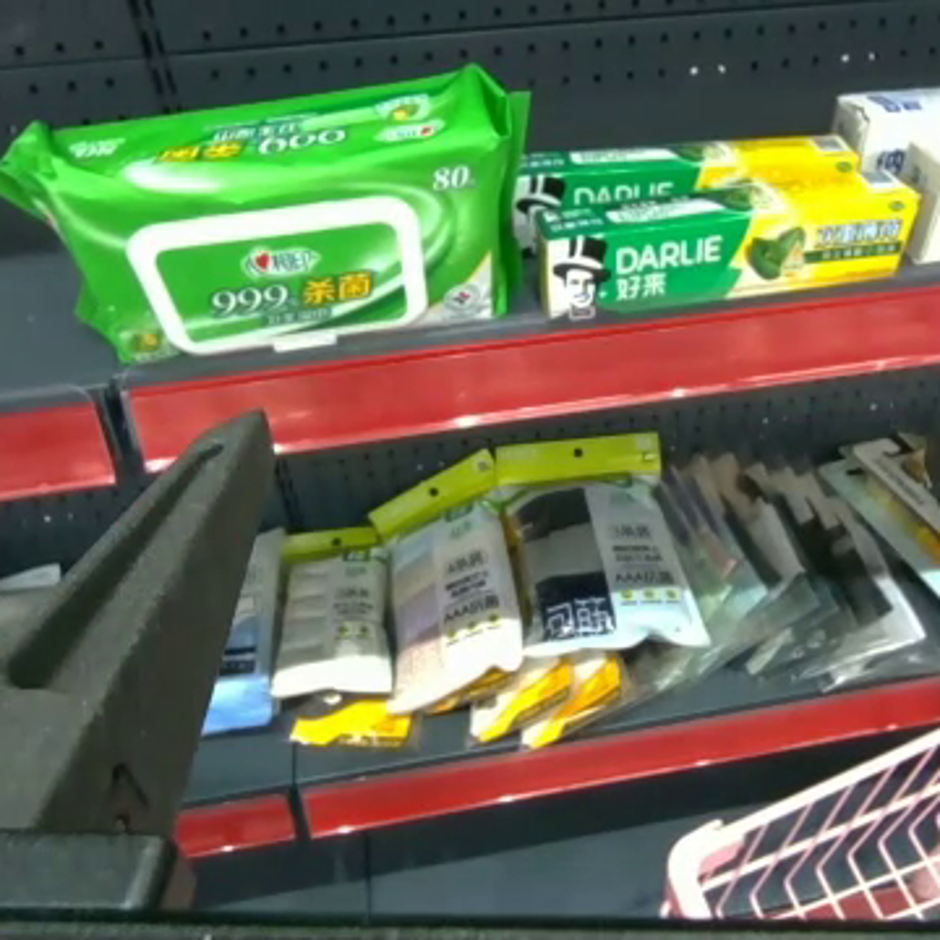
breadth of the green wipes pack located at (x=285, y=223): 11 cm
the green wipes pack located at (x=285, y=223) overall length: 19 cm
